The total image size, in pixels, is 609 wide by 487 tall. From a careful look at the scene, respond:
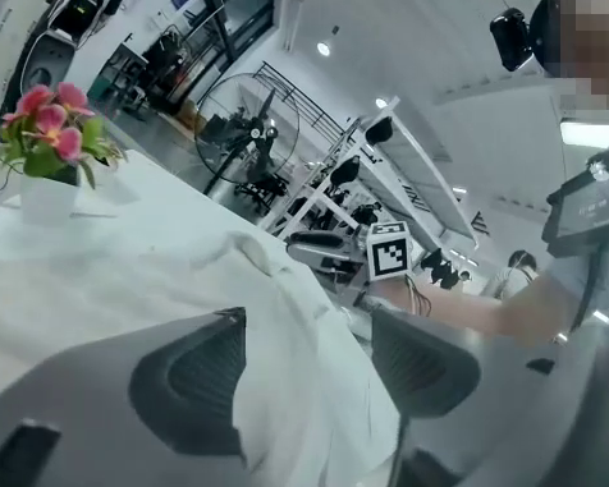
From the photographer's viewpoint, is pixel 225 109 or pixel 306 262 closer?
pixel 306 262

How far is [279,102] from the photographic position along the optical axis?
1168 mm

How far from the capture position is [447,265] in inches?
72.00

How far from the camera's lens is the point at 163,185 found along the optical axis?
16.37 inches

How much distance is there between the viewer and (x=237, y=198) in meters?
2.516

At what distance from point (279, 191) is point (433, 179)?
1.997 meters

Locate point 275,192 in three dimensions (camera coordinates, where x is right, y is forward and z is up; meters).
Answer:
(-0.427, 2.751, 0.749)

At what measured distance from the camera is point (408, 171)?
1848 mm

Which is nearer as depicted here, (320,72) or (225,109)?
(225,109)

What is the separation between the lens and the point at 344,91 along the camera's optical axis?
5934 millimetres

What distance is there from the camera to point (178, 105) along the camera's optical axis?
149.71 inches

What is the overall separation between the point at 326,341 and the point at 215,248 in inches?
12.28

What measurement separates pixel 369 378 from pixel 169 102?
228.74 inches

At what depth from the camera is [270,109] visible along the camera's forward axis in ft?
3.777

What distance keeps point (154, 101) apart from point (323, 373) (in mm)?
5173

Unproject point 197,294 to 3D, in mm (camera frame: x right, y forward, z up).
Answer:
(-156, 263, -78)

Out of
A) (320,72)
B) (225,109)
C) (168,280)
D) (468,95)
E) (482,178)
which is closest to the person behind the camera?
(168,280)

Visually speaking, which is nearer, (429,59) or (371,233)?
(371,233)

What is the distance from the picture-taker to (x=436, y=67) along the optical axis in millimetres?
1257

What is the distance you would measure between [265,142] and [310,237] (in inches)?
48.21

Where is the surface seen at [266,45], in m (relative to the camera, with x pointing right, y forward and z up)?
(-1.307, 4.398, 6.480)

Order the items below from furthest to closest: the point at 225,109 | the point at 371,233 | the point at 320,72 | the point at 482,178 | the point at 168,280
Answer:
the point at 320,72, the point at 482,178, the point at 225,109, the point at 371,233, the point at 168,280

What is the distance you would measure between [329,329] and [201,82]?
6.398m
